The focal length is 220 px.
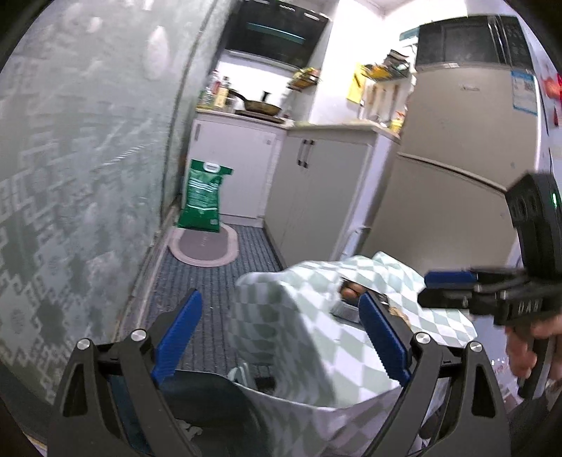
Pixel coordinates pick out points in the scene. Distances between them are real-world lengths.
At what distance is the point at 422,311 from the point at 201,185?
4.123ft

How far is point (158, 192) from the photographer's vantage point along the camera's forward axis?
77.7 centimetres

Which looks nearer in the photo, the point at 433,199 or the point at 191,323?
the point at 191,323

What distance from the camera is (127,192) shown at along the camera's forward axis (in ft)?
1.444

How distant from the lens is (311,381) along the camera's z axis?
16.9cm

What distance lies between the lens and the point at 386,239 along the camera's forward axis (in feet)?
1.809

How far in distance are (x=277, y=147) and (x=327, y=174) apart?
685mm

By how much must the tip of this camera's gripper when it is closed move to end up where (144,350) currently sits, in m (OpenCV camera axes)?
(-0.050, 0.009, -0.070)

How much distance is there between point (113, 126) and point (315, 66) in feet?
5.101

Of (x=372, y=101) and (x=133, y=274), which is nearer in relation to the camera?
(x=133, y=274)

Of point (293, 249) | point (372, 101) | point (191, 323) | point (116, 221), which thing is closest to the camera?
point (191, 323)

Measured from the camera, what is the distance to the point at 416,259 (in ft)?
1.452

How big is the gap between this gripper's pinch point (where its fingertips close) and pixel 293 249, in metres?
0.874

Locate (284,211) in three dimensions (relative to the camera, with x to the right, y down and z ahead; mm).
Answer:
(30, -114, 1154)

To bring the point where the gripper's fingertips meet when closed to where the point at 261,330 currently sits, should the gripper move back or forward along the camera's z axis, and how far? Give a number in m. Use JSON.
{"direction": "forward", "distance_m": 0.156}

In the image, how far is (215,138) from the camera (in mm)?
1209

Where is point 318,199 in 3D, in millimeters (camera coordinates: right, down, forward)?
(152, -128, 819)

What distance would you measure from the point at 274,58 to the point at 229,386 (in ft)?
6.600

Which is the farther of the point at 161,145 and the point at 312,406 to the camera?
the point at 161,145

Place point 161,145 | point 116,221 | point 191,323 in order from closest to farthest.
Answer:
point 191,323
point 116,221
point 161,145

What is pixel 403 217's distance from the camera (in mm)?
497

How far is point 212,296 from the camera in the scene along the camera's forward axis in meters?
0.806

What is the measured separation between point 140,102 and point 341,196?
2.107ft

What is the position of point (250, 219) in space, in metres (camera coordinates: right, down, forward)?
(-0.203, -0.096, 1.516)

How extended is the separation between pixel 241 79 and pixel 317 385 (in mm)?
1945

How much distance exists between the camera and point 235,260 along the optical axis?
1090mm

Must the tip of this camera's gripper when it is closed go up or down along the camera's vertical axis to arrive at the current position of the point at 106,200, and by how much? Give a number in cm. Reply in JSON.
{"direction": "up", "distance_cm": 10.0}
